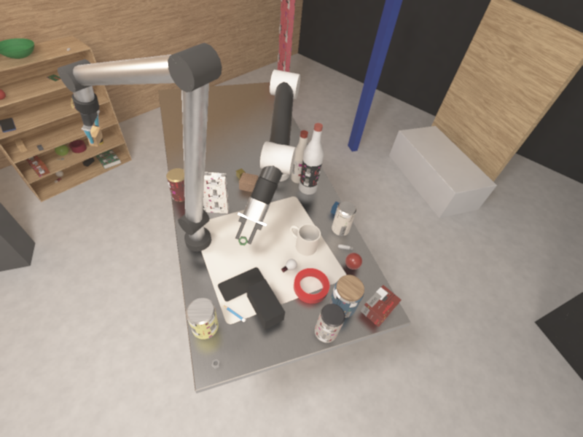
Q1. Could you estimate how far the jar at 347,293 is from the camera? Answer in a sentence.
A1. The camera is 3.0 ft from the jar at 347,293.

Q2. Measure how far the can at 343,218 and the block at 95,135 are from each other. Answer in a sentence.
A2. It's about 2.9 ft.

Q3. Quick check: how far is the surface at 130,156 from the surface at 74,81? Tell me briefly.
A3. About 6.3 ft.

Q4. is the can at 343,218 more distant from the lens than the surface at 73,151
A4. no

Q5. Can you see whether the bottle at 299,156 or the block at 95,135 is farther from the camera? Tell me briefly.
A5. The bottle.

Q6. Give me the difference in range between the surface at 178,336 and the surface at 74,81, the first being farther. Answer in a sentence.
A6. That's about 2.8 ft.

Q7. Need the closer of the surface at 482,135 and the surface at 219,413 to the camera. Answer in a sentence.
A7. The surface at 219,413 sits closer.

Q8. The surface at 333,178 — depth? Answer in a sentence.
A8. I'd estimate 8.8 ft.

